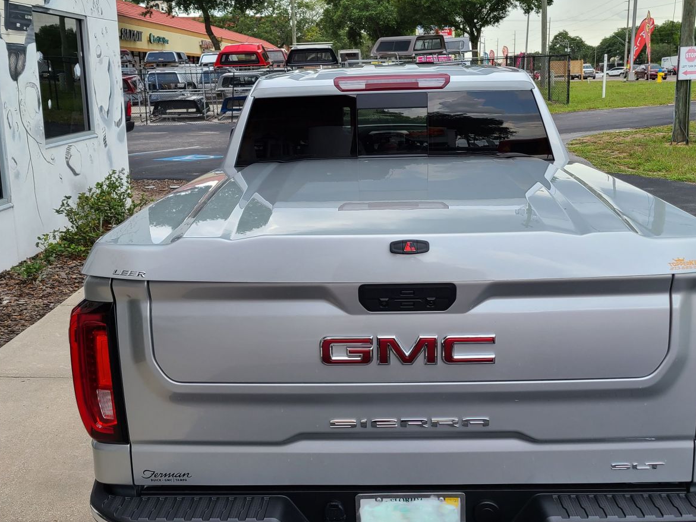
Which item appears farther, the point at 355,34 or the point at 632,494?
the point at 355,34

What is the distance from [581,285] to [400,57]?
86.6 feet

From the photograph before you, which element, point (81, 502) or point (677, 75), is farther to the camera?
point (677, 75)

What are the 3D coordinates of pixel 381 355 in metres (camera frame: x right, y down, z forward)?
(0.09, 0.26, 2.20)

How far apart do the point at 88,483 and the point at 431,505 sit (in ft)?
7.62

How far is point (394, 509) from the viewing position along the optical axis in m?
2.32

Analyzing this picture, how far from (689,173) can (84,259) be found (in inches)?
381

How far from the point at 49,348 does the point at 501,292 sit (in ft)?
14.9

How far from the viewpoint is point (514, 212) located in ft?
8.54

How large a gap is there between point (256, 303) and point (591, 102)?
28751 mm

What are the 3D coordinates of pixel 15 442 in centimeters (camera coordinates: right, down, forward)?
(-185, 100, 443)

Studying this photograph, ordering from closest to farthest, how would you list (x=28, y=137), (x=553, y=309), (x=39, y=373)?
1. (x=553, y=309)
2. (x=39, y=373)
3. (x=28, y=137)

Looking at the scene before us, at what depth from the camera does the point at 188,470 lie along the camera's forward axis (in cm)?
232

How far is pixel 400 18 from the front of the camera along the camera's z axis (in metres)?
62.4

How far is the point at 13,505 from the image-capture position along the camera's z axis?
383cm

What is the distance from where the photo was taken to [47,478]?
407 cm

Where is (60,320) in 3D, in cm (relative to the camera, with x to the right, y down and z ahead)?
(-235, 48, 648)

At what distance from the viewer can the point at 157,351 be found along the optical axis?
7.36ft

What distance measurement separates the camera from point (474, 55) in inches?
1680

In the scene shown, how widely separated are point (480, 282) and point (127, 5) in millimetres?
54956

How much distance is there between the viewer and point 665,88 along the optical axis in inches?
1355

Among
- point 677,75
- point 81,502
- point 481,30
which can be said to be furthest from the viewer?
point 481,30

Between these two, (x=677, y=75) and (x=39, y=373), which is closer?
(x=39, y=373)
